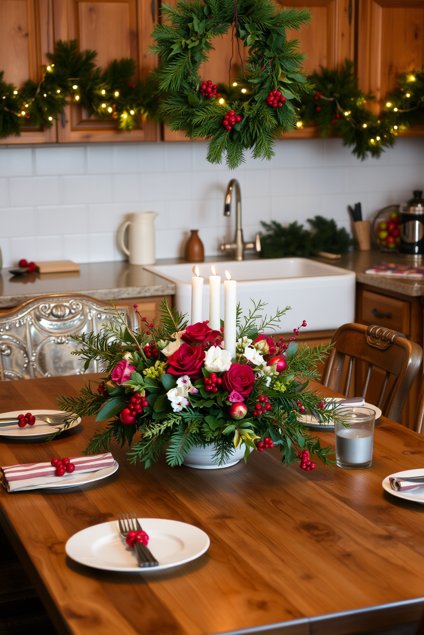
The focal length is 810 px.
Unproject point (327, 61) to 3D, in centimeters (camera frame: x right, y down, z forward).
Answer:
(51, -114, 357)

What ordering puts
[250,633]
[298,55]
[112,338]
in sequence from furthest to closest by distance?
[112,338] → [298,55] → [250,633]

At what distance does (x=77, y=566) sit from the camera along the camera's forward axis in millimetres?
1212

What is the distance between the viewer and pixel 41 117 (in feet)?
10.4

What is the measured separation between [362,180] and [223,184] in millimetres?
761

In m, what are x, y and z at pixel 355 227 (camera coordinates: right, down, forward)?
(0.72, -0.45, 4.07)

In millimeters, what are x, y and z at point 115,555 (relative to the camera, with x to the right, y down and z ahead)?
(-146, 362, 1229)

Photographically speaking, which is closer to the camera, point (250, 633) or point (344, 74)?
point (250, 633)

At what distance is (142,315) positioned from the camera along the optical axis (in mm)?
3130

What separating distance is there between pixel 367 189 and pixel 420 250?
0.51m

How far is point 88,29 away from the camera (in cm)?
321

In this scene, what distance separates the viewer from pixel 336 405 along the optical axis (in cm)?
166

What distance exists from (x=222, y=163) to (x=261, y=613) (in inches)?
117

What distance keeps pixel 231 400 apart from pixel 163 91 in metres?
2.02

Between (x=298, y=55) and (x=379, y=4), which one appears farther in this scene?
(x=379, y=4)

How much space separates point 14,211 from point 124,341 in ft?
6.85

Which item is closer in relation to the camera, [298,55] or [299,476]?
[299,476]

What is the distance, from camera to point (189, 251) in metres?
3.77

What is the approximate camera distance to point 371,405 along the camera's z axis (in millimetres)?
1970

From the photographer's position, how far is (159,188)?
3790 millimetres

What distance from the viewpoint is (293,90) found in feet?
7.27

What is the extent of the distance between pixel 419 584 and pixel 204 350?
57cm

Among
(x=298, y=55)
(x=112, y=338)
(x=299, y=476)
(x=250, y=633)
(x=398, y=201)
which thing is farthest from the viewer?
(x=398, y=201)
